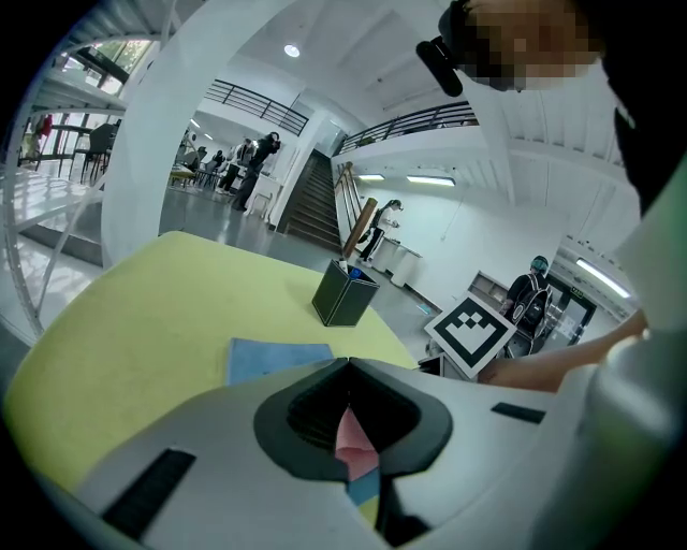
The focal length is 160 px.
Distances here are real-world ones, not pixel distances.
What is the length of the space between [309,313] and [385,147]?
13.494 ft

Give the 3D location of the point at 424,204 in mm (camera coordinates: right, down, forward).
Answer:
(1794, -1677, 3323)

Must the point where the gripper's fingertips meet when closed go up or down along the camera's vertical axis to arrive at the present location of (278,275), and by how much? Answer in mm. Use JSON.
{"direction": "up", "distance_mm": 59}

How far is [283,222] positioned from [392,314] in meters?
2.176

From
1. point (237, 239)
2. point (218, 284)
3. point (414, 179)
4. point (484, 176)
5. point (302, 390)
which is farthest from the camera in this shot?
point (414, 179)

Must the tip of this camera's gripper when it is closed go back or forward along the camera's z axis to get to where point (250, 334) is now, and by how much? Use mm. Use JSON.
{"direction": "forward", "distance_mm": 107}

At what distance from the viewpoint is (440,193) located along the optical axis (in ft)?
10.056

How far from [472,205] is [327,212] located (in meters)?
3.129

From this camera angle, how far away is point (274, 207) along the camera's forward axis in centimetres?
257.0

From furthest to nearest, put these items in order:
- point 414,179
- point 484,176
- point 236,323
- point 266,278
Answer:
point 414,179 > point 484,176 > point 266,278 > point 236,323

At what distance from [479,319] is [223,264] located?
46.4 centimetres

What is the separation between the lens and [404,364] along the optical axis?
323mm

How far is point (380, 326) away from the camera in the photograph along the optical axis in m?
0.438

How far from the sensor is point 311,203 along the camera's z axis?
3.403m

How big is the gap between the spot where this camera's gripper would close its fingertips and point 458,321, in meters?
0.103

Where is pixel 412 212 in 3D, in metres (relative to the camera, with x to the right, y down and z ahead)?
(1.568, -1.548, 3.517)

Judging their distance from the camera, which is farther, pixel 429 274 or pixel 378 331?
pixel 429 274

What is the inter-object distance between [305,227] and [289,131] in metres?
3.989

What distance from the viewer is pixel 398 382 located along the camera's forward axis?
70 mm

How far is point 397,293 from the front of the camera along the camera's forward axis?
2.846 meters

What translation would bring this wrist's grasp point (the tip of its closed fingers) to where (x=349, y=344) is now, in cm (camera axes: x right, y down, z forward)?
(-0.2, 8.0, 20.0)

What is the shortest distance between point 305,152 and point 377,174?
107.46 inches

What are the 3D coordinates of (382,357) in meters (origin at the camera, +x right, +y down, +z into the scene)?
(0.077, 0.168, 0.317)

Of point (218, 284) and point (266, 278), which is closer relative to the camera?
point (218, 284)

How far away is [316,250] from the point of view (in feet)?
8.760

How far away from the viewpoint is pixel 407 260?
10.469 feet
